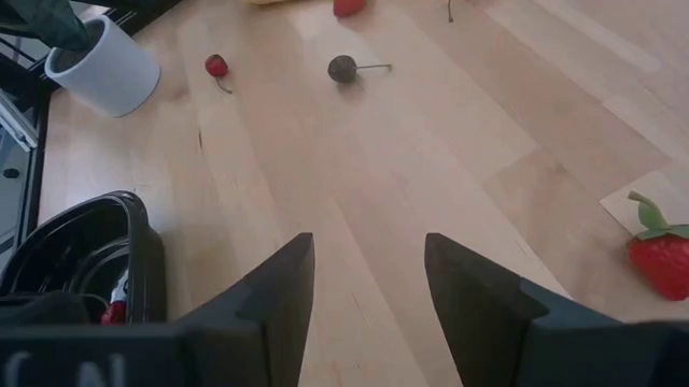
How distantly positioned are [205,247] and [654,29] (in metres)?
0.376

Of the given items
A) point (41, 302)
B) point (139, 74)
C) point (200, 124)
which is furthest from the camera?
point (139, 74)

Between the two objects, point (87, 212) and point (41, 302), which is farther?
point (87, 212)

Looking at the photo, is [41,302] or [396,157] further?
[396,157]

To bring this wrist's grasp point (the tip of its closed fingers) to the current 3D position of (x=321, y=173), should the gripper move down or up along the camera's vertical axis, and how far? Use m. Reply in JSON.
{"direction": "up", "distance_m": 0.036}

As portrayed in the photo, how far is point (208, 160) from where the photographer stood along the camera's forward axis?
0.345 metres

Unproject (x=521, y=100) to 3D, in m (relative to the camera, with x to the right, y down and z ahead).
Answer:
(0.130, -0.069, 0.254)

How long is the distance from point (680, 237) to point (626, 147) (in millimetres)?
74

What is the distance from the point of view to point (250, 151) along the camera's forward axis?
33.0 cm

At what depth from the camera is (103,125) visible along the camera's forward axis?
0.443 meters

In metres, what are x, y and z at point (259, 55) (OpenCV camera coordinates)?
(-0.093, -0.156, 0.388)

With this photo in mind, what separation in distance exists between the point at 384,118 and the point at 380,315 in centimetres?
15.6

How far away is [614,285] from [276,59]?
1.144 feet

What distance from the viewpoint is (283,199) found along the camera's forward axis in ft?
0.957

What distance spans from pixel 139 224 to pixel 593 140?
0.328m

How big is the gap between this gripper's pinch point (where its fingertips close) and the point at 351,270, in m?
0.139

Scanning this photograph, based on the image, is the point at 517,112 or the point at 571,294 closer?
the point at 571,294

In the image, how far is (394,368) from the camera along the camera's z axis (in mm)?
207

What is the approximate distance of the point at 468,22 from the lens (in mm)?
303

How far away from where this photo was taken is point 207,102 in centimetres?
38.6

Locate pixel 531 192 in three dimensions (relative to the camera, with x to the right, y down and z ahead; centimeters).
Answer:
(12.1, -0.1, 22.3)

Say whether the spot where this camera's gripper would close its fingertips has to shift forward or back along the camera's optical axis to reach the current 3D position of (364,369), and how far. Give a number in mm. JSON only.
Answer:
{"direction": "forward", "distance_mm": 104}

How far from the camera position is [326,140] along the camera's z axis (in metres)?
0.302

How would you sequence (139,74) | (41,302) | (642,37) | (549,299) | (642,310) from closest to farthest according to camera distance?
1. (549,299)
2. (41,302)
3. (642,310)
4. (642,37)
5. (139,74)

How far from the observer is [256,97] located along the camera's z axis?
1.179ft

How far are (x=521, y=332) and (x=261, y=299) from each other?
0.153 ft

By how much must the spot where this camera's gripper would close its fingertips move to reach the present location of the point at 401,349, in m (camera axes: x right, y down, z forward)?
(0.024, 0.076, 0.102)
